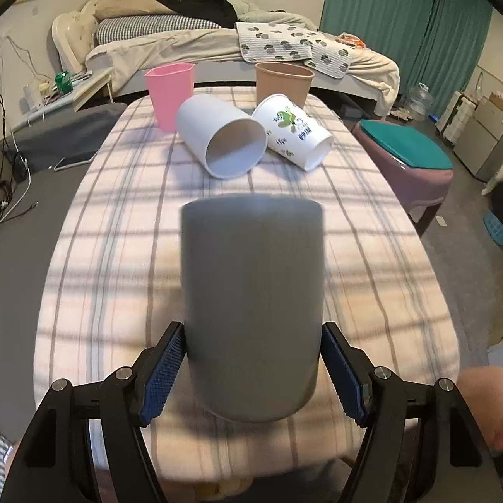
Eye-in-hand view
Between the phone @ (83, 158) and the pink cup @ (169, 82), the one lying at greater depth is the phone.
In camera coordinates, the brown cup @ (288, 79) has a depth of 245 mm.
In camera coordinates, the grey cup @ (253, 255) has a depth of 83 mm.
